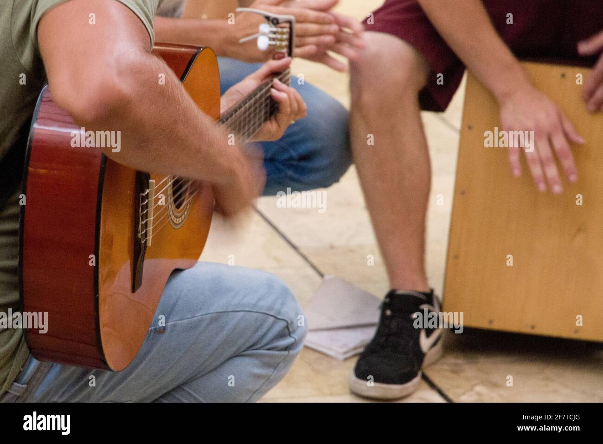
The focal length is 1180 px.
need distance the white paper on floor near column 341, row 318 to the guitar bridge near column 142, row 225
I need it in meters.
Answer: approximately 0.97 meters
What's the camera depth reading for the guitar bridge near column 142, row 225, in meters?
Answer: approximately 1.90 meters
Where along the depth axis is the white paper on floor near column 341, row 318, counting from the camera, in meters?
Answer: approximately 2.78 meters
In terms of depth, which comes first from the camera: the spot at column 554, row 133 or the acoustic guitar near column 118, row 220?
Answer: the acoustic guitar near column 118, row 220
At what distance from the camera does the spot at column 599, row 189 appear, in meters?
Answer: approximately 2.53 meters
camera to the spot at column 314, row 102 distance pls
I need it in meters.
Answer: approximately 2.82 meters
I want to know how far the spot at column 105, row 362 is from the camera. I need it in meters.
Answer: approximately 1.86 meters
